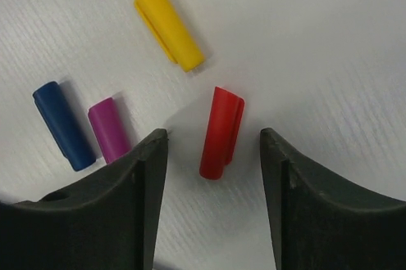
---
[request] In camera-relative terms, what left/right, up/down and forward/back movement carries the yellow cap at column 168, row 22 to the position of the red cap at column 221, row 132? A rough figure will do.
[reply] 2 cm to the right; 5 cm down; 1 cm forward.
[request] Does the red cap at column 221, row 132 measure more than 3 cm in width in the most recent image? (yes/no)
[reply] No.
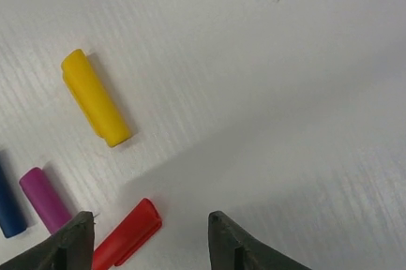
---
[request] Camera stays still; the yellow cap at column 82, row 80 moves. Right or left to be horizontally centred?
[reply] Right.
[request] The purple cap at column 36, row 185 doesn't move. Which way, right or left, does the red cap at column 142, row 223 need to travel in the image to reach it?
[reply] Left.
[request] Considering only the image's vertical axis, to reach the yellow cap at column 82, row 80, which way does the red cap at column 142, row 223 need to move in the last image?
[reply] Up.
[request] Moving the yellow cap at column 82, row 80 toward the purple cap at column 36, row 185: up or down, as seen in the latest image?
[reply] Down.
